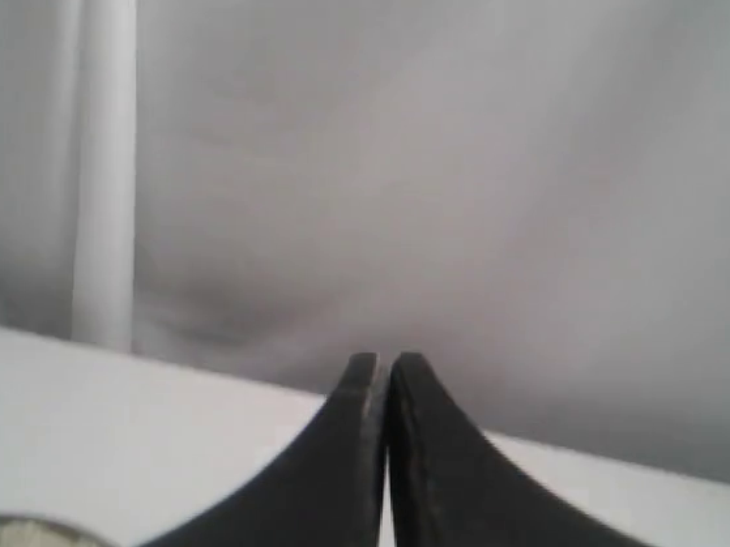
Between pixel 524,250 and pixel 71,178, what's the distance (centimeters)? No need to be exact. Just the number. 51
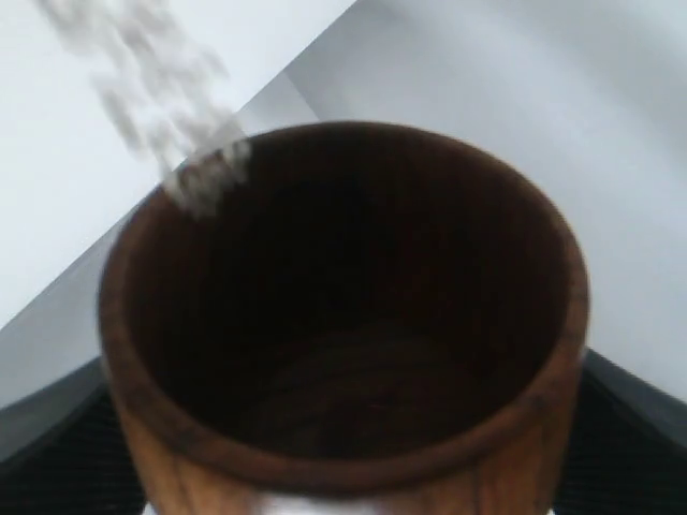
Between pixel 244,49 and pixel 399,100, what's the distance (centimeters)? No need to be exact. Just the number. 22
